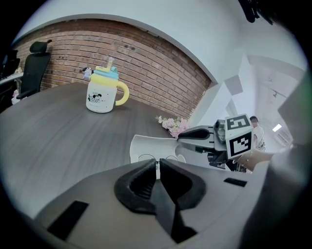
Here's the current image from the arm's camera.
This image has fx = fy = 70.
Operator: Report the depth value at pixel (166, 61).
[A] 24.3 centimetres
[B] 15.3 centimetres
[C] 38.6 centimetres
[D] 61.5 centimetres
Robot: D
Operator: What's the z-distance of pixel (106, 71) from the camera?
[A] 8.8 centimetres
[B] 19.1 centimetres
Robot: B
Operator: Where along the depth axis is pixel (209, 107), counting from the camera?
[A] 82.3 centimetres
[B] 138.5 centimetres
[C] 233.1 centimetres
Robot: A
